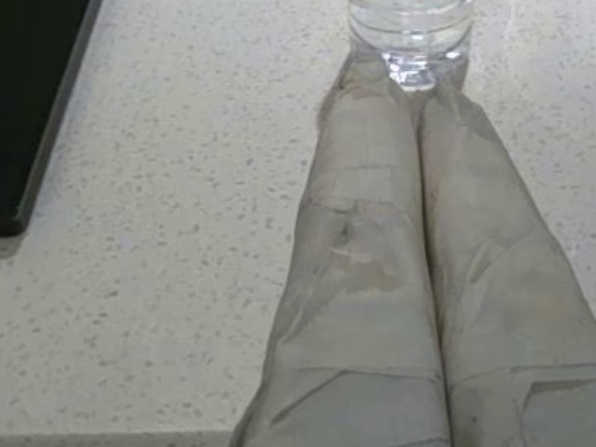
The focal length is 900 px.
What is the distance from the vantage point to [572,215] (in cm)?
38.3

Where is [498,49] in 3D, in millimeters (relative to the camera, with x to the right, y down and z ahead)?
(107, -92, 467)

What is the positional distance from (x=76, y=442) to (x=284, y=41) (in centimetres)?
24.3

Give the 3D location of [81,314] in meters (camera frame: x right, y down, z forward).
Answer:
(-0.088, 0.037, 0.372)

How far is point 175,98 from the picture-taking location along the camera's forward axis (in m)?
0.46

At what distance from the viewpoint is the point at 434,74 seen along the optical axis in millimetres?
445

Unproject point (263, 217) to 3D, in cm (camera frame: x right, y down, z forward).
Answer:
(-1.5, -0.3, 39.9)

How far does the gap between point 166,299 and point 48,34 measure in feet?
0.67

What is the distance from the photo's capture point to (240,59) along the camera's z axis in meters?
0.48

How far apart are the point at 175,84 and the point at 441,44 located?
0.14 m

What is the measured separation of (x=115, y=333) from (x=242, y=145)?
11.4cm

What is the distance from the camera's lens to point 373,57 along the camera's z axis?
1.494 feet

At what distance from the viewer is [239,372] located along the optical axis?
349mm

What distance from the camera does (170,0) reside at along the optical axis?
1.703 ft

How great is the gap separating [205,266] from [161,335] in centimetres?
3.7

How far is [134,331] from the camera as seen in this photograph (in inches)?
14.35

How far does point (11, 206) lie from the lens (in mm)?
407
